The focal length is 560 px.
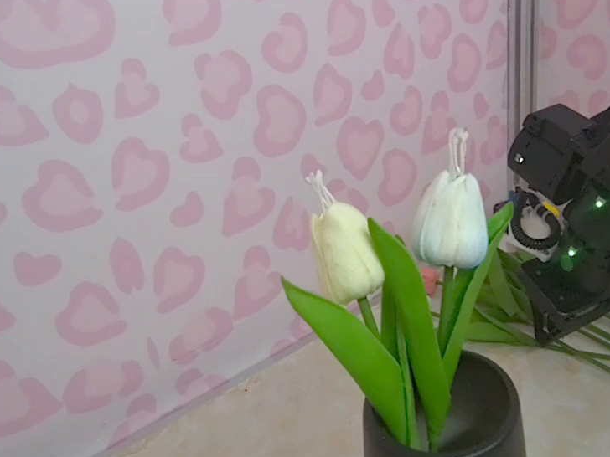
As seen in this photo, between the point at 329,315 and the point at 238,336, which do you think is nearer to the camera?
the point at 329,315

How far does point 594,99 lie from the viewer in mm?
748

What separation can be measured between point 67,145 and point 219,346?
25.8 cm

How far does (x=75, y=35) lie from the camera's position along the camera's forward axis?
503mm

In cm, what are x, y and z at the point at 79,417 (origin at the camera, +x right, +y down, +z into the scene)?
(-22.0, 17.5, 57.7)

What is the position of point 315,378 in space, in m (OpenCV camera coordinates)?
(0.013, 0.154, 0.614)

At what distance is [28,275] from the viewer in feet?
1.716

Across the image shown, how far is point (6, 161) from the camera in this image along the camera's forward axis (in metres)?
0.495

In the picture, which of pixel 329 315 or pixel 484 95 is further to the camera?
pixel 484 95

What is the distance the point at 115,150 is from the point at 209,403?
0.261m

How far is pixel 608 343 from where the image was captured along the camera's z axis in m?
0.565

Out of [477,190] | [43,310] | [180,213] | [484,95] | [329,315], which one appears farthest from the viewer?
[484,95]

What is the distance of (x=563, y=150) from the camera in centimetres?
46.5

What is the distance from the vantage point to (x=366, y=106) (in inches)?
26.99

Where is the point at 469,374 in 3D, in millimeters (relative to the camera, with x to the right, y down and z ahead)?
(82, 68, 270)

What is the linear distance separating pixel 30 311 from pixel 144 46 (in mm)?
247

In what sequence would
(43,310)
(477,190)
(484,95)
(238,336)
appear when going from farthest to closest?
(484,95), (238,336), (43,310), (477,190)

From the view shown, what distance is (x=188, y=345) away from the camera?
2.055 ft

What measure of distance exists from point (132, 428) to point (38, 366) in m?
0.122

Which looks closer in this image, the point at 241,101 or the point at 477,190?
the point at 477,190

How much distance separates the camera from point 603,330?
585 millimetres

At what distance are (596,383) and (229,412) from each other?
370 mm

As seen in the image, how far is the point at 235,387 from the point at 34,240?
0.244 meters
